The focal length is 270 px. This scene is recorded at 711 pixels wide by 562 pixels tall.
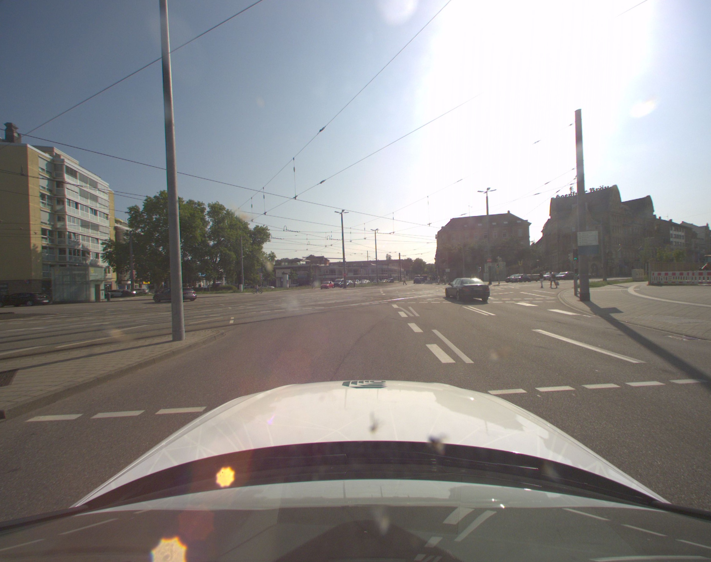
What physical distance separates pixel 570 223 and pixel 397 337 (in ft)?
307

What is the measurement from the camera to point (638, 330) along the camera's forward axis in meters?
7.42

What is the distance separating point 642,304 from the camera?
11.8 m

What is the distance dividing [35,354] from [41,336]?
13.2 feet

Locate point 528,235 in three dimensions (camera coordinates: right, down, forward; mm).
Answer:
(47790, -12273, 75585)

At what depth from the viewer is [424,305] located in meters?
14.5

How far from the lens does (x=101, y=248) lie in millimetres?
52097

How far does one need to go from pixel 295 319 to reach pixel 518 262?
246ft

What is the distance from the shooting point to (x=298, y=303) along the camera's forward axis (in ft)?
60.5

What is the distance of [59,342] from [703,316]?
1969 cm

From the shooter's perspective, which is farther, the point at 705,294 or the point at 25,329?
the point at 705,294

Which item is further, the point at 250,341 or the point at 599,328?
the point at 599,328

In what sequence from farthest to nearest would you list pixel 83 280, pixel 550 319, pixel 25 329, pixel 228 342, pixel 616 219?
1. pixel 616 219
2. pixel 83 280
3. pixel 25 329
4. pixel 550 319
5. pixel 228 342

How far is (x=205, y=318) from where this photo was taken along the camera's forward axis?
11705mm

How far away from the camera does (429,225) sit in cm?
2148

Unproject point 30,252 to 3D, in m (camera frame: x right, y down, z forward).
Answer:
(-48.17, -3.81, 38.84)

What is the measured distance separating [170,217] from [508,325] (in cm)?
1009

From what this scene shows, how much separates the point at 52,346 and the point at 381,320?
31.2 ft

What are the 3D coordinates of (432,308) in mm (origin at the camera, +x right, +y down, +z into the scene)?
(3464, 1399, 12876)

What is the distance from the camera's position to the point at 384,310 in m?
12.8

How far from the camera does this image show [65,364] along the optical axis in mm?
4841

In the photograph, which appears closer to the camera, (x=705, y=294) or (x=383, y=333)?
(x=383, y=333)

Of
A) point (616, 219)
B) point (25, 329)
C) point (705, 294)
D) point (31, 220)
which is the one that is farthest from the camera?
point (616, 219)
